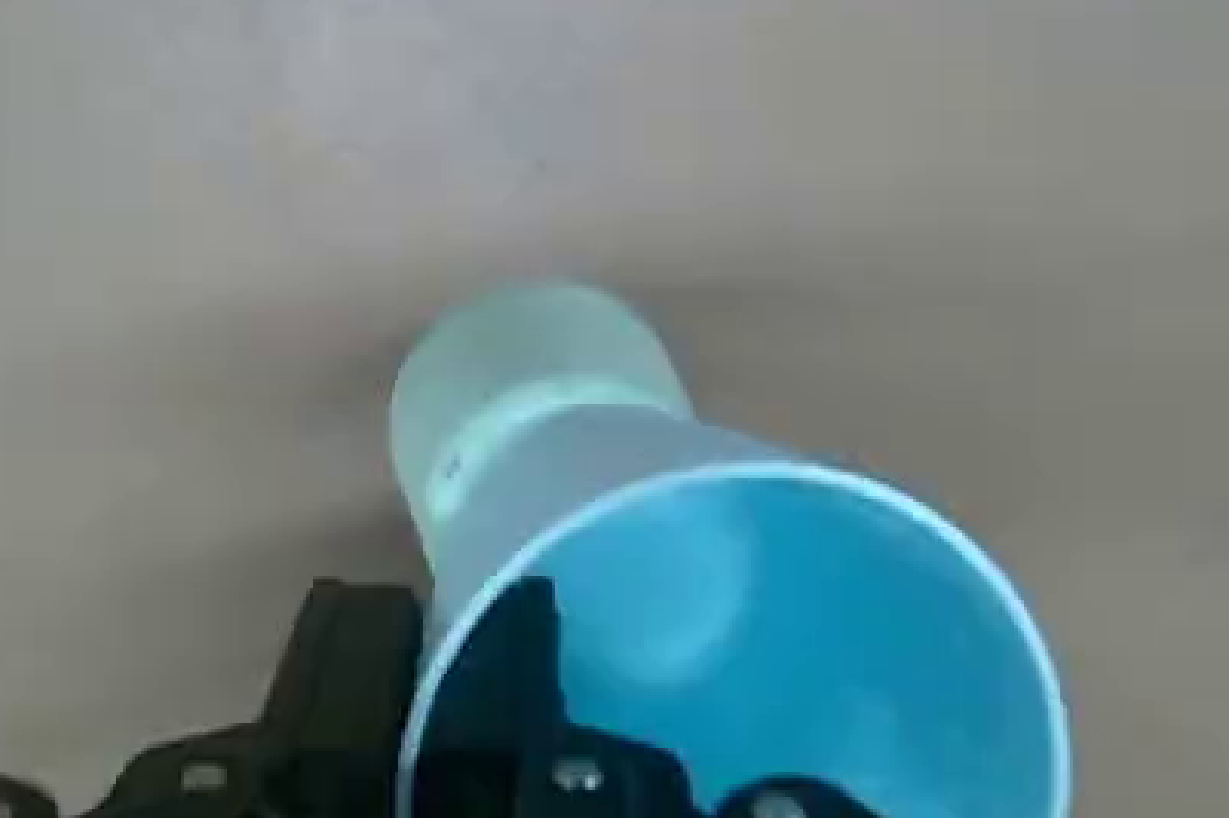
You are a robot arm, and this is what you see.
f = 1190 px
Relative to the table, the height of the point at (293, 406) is 0.0 inches.
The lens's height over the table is 11.7 inches.
